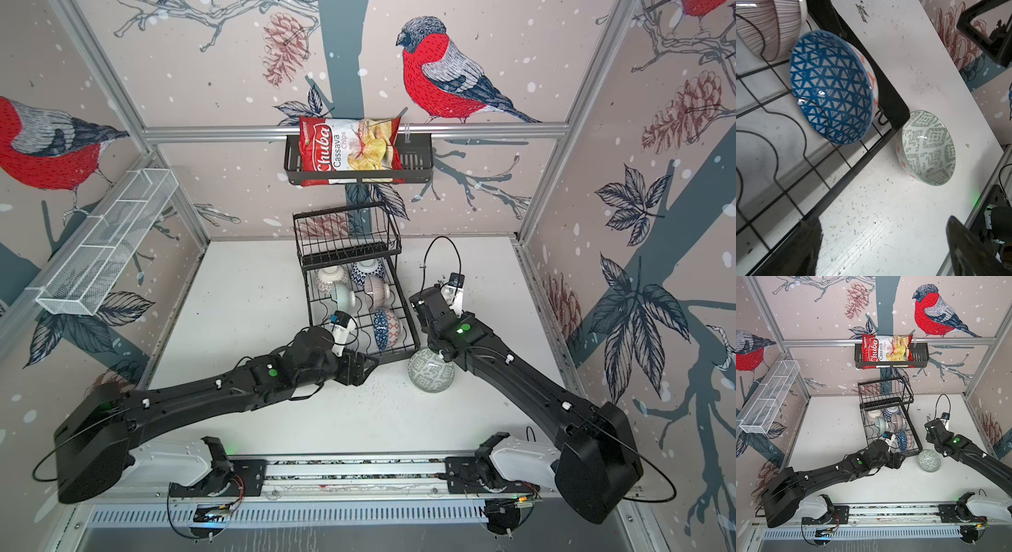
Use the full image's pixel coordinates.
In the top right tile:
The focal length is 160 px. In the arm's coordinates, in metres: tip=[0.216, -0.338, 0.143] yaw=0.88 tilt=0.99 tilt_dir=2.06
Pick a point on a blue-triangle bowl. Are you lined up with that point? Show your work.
Blue-triangle bowl: at (830, 88)
Going straight down, the gripper lands at: (830, 216)
Offset right in the picture ≈ -0.028 m
Offset up in the picture ≈ 0.155 m
Picture right, in the arm's axes = (cos(yaw), sin(yaw)) = (cos(0.88), sin(0.88)) = (0.637, 0.771)
Picture up, in the arm's axes = (-sin(yaw), cos(yaw)) = (-0.771, 0.637)
Move = offset right × picture right + offset up × picture up = -0.028 × (0.637, 0.771) + 0.155 × (-0.771, 0.637) = (-0.137, 0.077) m
Goal = tip + move = (0.216, -0.338) + (-0.137, 0.077) = (0.079, -0.261) m
Length of the move = √((-0.137)² + 0.077²) = 0.157 m
Lined up (within 0.02 m)? 0.157 ≥ 0.02, so no
